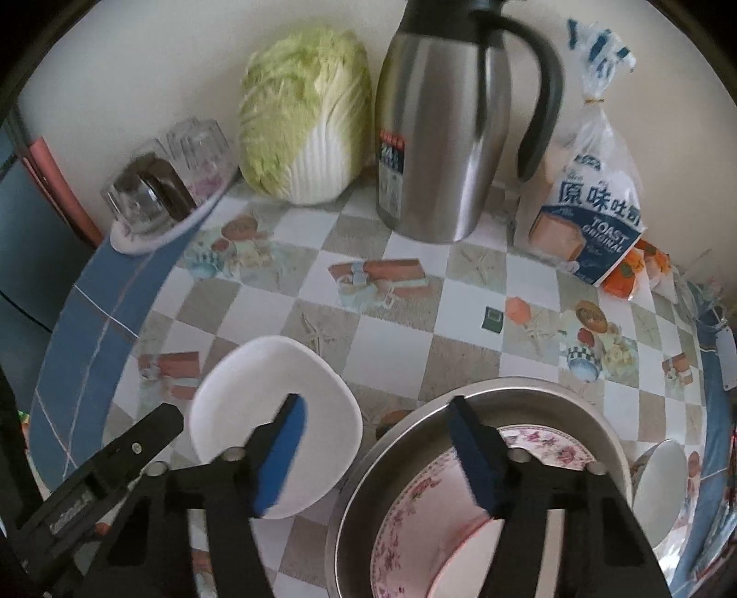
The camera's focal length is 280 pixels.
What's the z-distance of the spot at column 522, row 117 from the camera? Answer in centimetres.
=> That's 24.9 cm.
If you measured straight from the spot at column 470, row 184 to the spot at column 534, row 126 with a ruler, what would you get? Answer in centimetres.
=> Roughly 10.2 cm in a straight line.
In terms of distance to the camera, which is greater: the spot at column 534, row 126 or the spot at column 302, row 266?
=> The spot at column 302, row 266.
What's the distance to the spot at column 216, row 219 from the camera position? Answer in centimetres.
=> Around 32.0 cm.
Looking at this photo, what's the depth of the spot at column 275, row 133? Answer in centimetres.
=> Its depth is about 20.4 cm.
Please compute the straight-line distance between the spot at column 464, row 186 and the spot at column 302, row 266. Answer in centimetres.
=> Around 18.1 cm.
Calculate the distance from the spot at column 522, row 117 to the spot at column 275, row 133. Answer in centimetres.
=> Estimated: 29.5 cm.
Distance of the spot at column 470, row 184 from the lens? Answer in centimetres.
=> The spot at column 470, row 184 sits about 23.6 cm away.
